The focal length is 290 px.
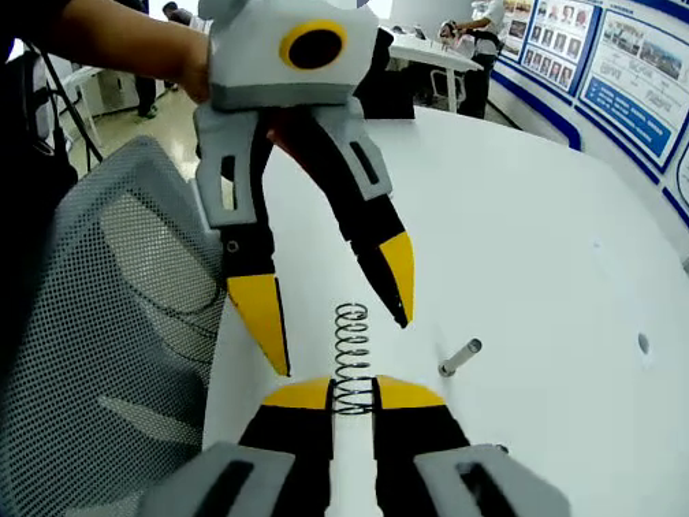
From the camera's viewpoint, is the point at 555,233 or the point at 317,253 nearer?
the point at 317,253

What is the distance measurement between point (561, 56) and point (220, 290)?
11.460 feet

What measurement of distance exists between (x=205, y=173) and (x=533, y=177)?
63.5cm

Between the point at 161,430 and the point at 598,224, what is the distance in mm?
788

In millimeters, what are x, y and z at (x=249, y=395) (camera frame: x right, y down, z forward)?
(-80, 116, 214)

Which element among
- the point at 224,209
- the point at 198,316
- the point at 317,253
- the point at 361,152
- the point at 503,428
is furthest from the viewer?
the point at 317,253

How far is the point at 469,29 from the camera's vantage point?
5.568 ft

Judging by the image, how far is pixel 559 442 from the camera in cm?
18.7

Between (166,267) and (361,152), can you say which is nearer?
(361,152)

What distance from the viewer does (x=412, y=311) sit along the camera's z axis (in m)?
0.149

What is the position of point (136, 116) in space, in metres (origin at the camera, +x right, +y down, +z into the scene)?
(-2.393, -1.552, 2.343)

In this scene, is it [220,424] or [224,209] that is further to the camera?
[220,424]

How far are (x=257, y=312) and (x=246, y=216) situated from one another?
42 millimetres

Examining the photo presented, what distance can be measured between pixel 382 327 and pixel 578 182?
69.5cm

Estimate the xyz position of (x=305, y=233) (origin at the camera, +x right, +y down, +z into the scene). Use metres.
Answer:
(-0.046, -0.030, 0.340)

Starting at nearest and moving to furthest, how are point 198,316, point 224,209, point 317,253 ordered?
point 224,209 < point 198,316 < point 317,253

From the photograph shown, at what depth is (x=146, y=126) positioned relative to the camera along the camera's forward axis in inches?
85.46

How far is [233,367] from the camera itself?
228mm

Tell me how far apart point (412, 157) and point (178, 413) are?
51.1 cm

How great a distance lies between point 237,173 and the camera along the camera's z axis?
0.120 meters

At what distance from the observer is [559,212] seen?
0.441m

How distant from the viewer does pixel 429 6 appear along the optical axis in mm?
2919

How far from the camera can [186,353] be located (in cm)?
24.6
